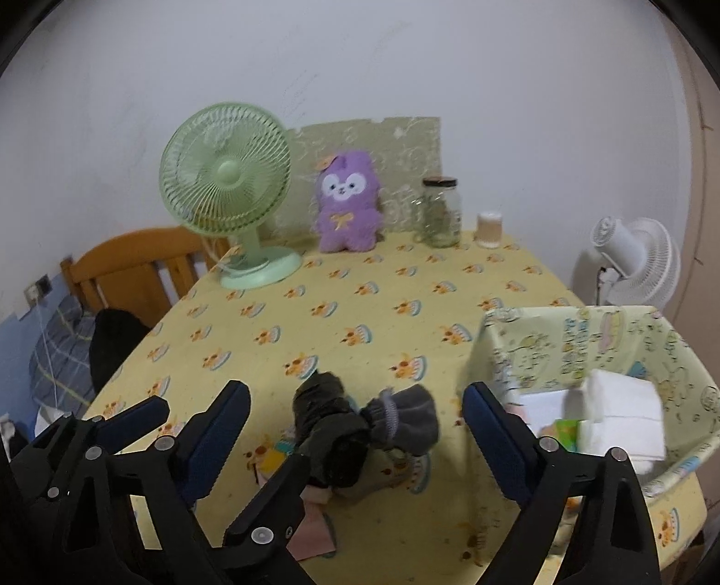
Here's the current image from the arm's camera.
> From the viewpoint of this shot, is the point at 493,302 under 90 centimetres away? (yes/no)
Yes.
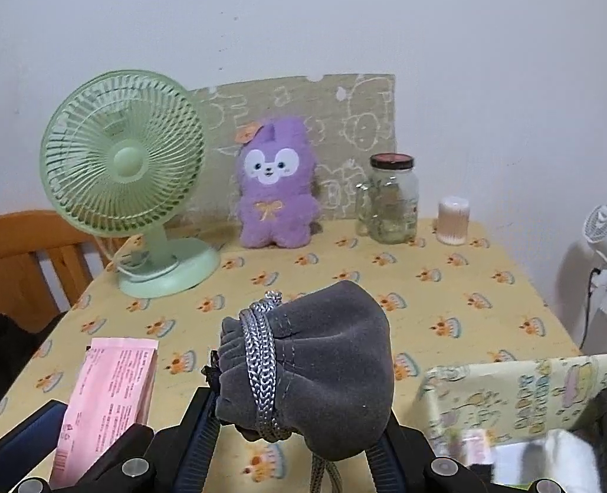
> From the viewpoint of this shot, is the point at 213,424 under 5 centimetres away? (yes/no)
No.
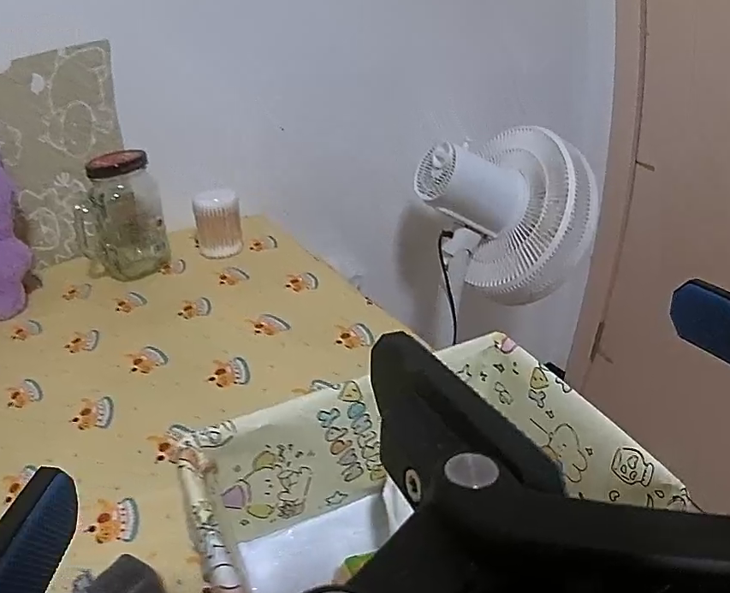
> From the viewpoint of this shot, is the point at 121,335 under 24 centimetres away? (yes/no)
No.
